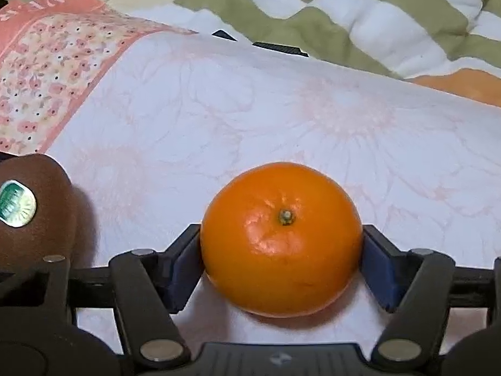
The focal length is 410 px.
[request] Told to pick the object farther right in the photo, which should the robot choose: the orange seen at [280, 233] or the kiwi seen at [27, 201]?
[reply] the orange
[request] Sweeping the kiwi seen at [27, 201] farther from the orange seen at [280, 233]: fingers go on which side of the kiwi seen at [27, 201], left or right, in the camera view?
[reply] right
